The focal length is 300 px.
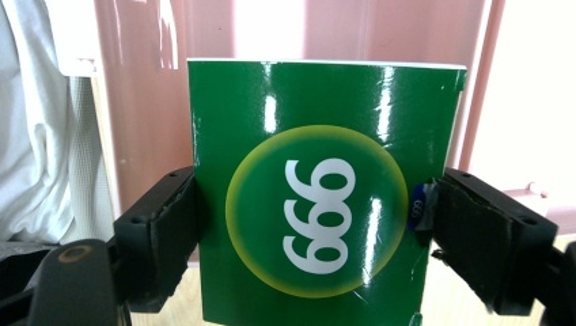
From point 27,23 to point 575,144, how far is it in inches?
16.36

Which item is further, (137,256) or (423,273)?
(423,273)

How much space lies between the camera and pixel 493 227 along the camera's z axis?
6.7 centimetres

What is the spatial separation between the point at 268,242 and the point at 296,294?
0.02 meters

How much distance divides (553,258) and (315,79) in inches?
2.62

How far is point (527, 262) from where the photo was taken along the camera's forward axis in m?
0.06

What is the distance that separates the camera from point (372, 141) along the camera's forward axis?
0.08 m

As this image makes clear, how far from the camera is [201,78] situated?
3.10 inches

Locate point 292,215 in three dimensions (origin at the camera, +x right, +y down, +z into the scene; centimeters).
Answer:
(0.2, 1.5, 8.5)

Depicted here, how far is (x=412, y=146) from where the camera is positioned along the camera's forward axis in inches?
3.18

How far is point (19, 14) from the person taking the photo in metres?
0.24

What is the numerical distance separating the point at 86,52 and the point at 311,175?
0.327ft

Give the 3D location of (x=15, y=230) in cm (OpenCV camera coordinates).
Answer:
(-29.2, 7.3, 31.6)

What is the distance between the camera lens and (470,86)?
13.7cm

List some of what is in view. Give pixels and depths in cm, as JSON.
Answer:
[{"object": "green carton", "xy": [319, 189], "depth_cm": 8.3}]

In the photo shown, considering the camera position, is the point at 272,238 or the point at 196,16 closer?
the point at 272,238

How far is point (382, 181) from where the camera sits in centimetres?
8.2

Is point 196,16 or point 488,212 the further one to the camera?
point 196,16
